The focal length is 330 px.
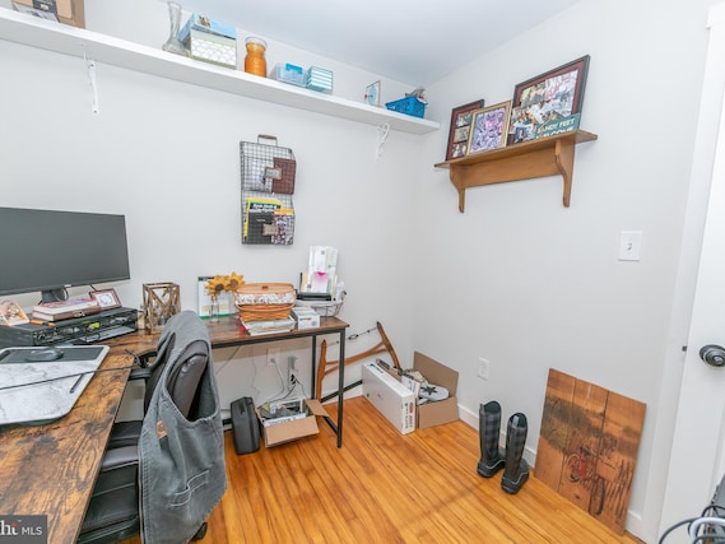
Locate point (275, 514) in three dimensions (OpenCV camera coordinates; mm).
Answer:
(-399, 1121, 1554)

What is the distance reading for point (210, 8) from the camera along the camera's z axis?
180cm

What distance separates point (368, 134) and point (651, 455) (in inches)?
93.9

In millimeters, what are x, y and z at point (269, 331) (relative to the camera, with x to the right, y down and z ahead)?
(-493, 319, 1788)

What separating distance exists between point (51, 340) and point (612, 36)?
2.74 meters

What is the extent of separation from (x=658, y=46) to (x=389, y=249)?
180 centimetres

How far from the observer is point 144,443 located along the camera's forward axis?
0.89 metres

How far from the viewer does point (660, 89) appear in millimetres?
1373

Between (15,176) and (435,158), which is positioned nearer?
(15,176)

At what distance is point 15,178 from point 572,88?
2683 mm

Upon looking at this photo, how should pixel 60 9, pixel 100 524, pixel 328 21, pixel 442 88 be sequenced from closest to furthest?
pixel 100 524 → pixel 60 9 → pixel 328 21 → pixel 442 88

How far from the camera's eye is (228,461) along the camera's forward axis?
189cm

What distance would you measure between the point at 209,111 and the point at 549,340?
2.31 meters

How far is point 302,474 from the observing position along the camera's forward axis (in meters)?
1.81

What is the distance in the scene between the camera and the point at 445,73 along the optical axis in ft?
7.83

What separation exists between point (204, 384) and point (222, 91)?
1.71m

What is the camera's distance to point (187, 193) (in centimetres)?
194

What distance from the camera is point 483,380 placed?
7.15 ft

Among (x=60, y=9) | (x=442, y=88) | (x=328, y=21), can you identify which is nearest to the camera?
(x=60, y=9)

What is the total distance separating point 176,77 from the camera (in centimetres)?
182

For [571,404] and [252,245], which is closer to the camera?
[571,404]

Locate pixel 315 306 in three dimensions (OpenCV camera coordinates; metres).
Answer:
(-0.31, 0.23, 2.20)

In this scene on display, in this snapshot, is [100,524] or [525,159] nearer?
[100,524]
